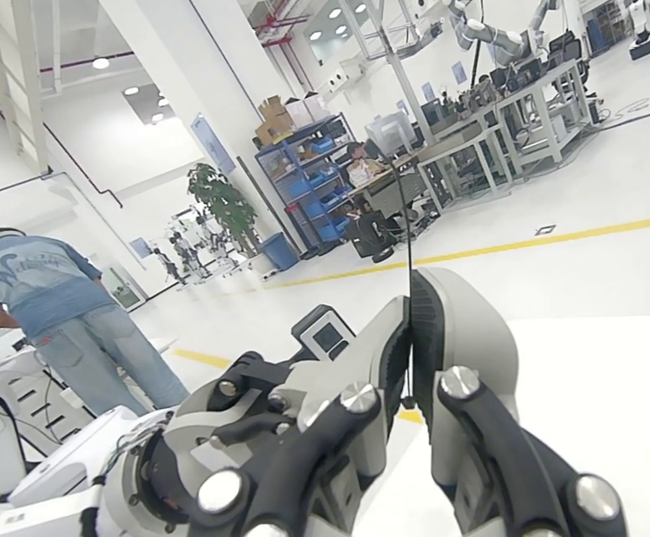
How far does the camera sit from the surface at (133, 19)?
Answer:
around 4780 millimeters
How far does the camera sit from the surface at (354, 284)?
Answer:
around 3639 millimeters
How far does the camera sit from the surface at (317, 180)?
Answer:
around 5047 millimeters
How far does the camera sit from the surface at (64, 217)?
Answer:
around 6802 millimeters
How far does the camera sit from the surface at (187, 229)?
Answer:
around 6734 millimeters
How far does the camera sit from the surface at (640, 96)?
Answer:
around 3463 millimeters
